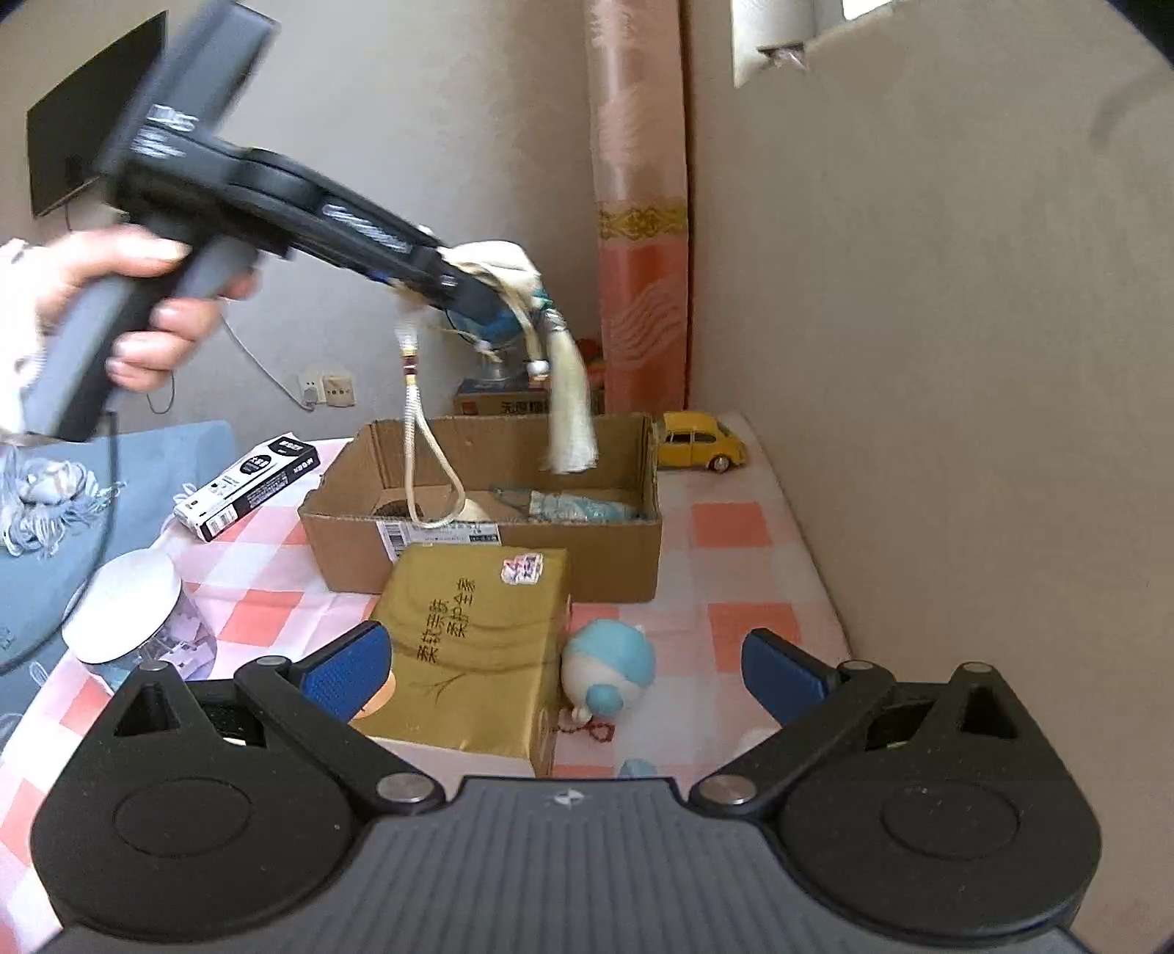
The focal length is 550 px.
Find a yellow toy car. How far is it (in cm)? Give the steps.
Location: (695, 439)
Edge pixels: (699, 467), (705, 413)
Apparent size = sqrt((705 - 699)^2 + (467 - 413)^2) = 54 px
Real size: about 4.8 cm
Distance = focal length * real size / apparent size = 550 * 4.8 / 54 = 48.9 cm
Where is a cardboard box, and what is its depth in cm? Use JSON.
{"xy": [475, 621], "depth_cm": 24.9}
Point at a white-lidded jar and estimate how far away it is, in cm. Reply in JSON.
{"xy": [136, 614], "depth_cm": 24.7}
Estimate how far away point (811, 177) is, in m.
0.32
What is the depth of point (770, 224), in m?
0.42
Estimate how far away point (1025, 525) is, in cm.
14.6
